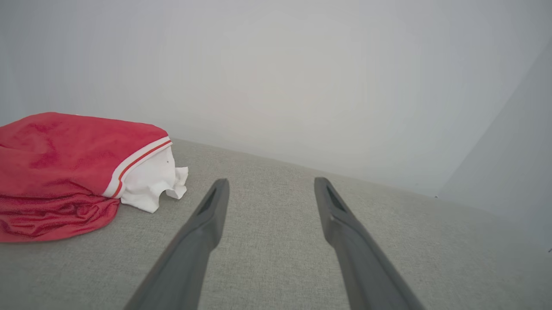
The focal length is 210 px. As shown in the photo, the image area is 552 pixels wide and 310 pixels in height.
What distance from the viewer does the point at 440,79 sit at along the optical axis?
566mm

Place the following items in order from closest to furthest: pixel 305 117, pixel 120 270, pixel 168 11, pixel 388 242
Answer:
pixel 120 270, pixel 388 242, pixel 168 11, pixel 305 117

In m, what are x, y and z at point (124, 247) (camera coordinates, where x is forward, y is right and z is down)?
(0.220, -0.161, 0.106)

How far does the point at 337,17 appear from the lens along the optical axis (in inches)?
18.86

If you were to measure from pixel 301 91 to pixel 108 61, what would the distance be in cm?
48.7

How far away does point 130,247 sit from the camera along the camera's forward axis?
0.727 feet

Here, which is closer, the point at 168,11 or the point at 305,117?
the point at 168,11

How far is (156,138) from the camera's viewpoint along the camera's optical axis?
33.3cm

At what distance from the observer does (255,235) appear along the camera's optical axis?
0.873 ft

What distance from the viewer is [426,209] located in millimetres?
403

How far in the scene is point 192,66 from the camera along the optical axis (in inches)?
20.40

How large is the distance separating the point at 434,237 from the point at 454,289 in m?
0.09

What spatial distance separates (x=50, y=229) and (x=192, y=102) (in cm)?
40.8

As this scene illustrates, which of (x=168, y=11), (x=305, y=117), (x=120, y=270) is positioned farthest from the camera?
(x=305, y=117)

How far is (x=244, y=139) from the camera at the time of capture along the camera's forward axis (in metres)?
0.61

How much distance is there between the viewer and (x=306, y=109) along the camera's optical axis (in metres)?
0.58

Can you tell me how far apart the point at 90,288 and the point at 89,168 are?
0.13 metres

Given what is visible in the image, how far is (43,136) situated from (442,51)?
0.81 metres

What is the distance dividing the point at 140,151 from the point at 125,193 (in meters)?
0.07

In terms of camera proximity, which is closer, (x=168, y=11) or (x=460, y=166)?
(x=168, y=11)

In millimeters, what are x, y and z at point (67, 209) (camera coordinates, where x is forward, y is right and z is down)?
(222, -227, 67)

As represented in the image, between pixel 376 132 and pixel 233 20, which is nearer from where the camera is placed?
pixel 233 20

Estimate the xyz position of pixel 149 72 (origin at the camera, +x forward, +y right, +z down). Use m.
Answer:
(0.522, -0.312, -0.189)
